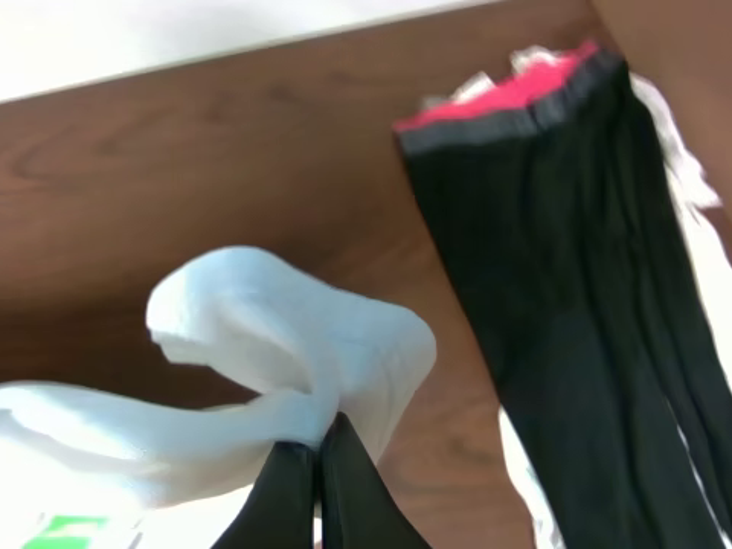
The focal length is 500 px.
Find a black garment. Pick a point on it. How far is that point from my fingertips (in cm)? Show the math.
Where the fingertips would meet: pixel (311, 454), depth ≈ 9.5 cm
Black garment: pixel (539, 177), depth ≈ 55.6 cm
Forward = object depth - fingertip depth = 55.6 - 9.5 = 46.1 cm
Right of the fingertips ≈ 25.6 cm
Down from the fingertips ≈ -14.2 cm
Total distance = √(forward² + right² + down²) = √(46.1² + 25.6² + (-14.2)²) = 54.6 cm
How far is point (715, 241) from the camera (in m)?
0.53
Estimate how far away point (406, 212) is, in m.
0.57
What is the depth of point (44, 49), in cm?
57.6
